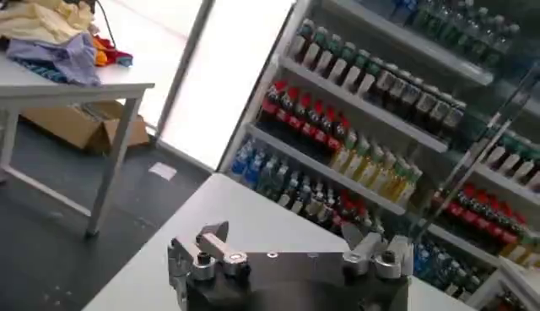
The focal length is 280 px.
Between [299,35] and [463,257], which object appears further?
[463,257]

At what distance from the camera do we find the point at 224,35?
1885 mm

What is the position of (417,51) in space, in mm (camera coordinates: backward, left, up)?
(-1255, -665, 489)

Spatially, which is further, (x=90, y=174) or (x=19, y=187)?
(x=90, y=174)

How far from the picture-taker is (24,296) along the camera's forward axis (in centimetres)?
90.7

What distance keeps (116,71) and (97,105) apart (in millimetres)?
1309

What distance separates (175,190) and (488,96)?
5.734ft

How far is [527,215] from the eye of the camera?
5.349ft

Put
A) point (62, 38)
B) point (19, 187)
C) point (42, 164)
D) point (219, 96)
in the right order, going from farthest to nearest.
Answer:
point (219, 96) → point (42, 164) → point (19, 187) → point (62, 38)

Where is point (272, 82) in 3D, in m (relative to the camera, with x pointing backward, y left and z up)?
(-1.459, -0.006, 0.401)

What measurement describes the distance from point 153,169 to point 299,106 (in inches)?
44.72

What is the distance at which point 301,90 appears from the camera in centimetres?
157.4

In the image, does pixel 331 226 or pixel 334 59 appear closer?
pixel 334 59

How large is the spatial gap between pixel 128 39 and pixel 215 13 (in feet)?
2.231

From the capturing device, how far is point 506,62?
1.207 meters

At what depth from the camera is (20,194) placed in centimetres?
123.1

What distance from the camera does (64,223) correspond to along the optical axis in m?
1.211

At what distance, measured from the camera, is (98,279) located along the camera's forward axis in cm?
106.3

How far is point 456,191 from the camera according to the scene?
1186 millimetres

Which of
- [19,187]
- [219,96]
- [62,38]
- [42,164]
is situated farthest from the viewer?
[219,96]

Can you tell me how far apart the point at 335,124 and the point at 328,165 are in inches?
7.94

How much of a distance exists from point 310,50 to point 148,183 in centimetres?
123.8

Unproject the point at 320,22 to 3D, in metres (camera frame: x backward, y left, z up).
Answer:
(-1.505, -0.268, 0.741)
